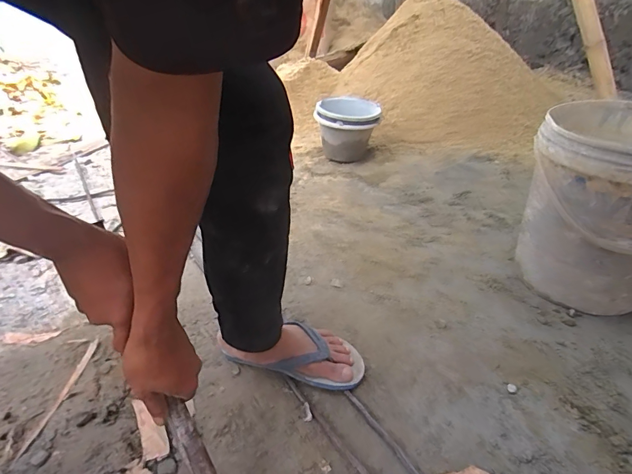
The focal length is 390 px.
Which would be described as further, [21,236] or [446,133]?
[446,133]

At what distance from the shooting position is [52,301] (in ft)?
2.838

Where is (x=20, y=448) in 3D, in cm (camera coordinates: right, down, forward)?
(-45.8, 32.8, 60.3)

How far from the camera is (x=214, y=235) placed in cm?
49.6

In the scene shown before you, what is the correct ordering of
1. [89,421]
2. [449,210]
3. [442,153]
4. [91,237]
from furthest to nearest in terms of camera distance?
[442,153]
[449,210]
[89,421]
[91,237]

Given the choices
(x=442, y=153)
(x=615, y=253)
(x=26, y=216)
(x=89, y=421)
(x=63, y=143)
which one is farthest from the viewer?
(x=63, y=143)

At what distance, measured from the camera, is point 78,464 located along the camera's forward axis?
582mm

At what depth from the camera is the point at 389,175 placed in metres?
1.447

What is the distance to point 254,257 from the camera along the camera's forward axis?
53.1 centimetres

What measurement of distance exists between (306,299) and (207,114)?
61.5cm

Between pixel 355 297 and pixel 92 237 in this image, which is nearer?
pixel 92 237

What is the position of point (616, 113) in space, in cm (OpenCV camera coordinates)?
(64.2, -26.4, 83.2)

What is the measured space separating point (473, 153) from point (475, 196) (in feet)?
1.040

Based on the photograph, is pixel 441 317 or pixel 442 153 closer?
pixel 441 317

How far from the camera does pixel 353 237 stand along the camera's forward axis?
1.088m

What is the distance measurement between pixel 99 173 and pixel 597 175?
1570 mm

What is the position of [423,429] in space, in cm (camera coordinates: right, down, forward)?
(16.8, 30.1, 60.6)

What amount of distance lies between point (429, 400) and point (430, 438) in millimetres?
67

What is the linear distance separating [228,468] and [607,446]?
56.0 cm

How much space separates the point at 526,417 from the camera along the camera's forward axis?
62.3cm

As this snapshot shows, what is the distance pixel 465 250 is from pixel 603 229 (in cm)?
34.2

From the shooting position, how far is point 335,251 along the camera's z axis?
1032mm

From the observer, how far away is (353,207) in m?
1.258
